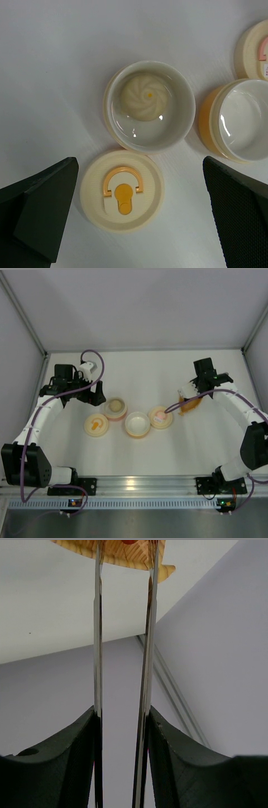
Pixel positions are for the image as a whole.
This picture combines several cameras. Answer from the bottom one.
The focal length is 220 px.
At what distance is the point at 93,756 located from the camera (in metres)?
0.111

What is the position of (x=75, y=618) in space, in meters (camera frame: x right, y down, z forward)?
(-0.092, -0.088, 0.342)

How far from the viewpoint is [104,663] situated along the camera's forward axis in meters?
0.512

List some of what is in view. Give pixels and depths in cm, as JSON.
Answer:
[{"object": "orange leaf-shaped dish", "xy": [115, 554], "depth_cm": 20.4}]

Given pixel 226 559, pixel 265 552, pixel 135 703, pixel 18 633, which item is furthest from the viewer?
pixel 135 703

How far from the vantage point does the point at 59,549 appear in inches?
8.31

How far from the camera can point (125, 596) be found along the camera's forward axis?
1.159 ft

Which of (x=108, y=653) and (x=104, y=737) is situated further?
(x=108, y=653)

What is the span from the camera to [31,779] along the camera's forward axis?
44 mm

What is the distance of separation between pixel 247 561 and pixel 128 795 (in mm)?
478

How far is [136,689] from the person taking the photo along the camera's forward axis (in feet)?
1.739

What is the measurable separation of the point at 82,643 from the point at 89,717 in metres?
0.352

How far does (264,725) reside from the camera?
433 millimetres

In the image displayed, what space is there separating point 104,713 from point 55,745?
39.6 centimetres

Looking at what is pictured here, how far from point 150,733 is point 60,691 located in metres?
0.359

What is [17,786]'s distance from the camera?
39 mm

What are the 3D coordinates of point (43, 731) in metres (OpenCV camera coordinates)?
(-0.165, 0.106, 0.392)

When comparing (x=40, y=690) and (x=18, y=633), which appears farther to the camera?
(x=40, y=690)
